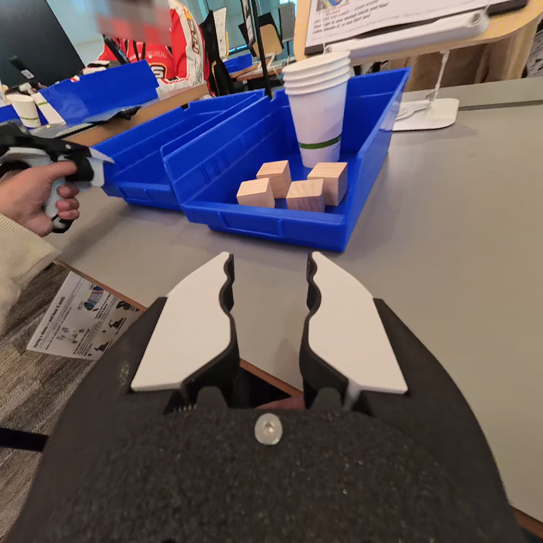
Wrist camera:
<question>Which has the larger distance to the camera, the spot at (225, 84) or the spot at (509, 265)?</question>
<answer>The spot at (225, 84)</answer>
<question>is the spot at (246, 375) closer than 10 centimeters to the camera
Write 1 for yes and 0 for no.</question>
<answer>0</answer>
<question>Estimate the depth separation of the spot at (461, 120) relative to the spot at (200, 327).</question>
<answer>32.1 centimeters</answer>
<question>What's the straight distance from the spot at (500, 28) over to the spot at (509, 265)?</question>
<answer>33.2 centimeters</answer>
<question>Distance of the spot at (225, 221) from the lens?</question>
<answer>26.1 centimeters</answer>
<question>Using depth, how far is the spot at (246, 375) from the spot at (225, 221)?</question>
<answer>16.5 centimeters</answer>
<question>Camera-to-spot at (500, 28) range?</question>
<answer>28.8 centimeters</answer>
